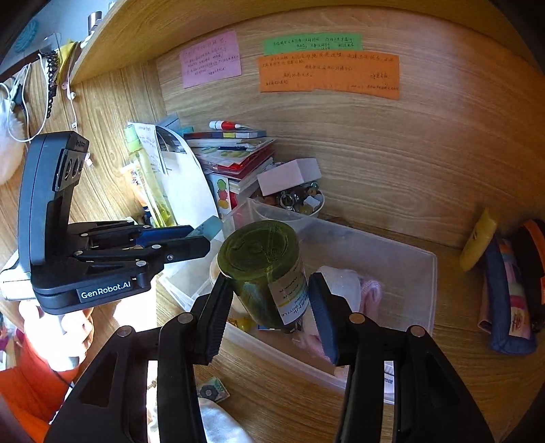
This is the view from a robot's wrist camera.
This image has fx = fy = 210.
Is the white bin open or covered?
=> Open, with no cover on
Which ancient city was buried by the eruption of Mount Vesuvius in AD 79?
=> Pompeii
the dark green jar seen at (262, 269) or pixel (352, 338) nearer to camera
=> pixel (352, 338)
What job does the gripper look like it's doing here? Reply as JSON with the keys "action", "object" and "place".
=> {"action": "putting in or taking out", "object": "jar with a green lid", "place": "white bin"}
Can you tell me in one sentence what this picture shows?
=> A black two-fingered gripper holds a jar over a white bin of assorted things on a wooden desk, with books and paper notes behind it.
